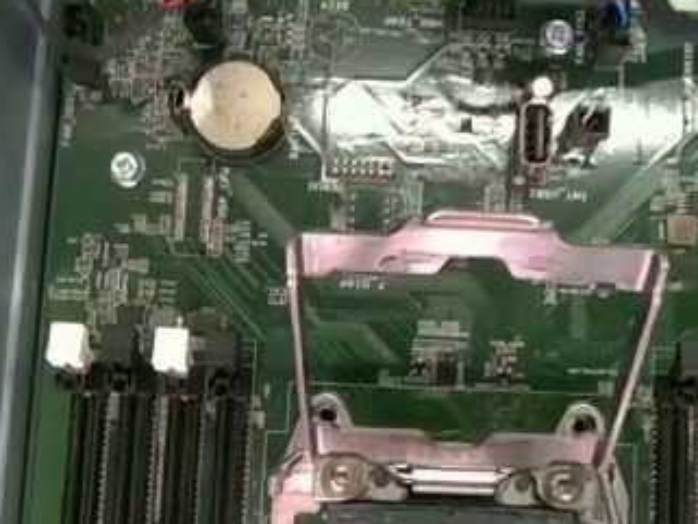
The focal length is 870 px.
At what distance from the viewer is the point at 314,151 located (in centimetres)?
19.5

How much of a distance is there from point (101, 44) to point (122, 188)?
3.2 centimetres

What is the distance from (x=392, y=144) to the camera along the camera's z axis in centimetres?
19.5

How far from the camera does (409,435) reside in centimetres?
18.2

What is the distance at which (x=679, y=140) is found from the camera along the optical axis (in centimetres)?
19.1

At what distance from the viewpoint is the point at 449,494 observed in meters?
0.178

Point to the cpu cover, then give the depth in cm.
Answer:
[475, 251], 13.6 cm

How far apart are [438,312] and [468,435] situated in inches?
1.09

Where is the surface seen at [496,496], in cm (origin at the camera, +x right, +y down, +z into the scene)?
(3.1, 4.9, 17.8)

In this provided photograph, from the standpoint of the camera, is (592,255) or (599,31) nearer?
(592,255)

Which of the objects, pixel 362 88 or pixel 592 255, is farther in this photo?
pixel 362 88

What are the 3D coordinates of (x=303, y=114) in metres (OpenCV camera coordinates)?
(-0.010, -0.033, 0.197)

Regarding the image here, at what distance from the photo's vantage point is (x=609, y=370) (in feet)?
0.602

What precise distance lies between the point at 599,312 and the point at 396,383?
0.155ft

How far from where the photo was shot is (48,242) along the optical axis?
196 millimetres

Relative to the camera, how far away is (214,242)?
0.635ft

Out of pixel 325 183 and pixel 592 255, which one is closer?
pixel 592 255

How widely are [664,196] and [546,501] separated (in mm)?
73
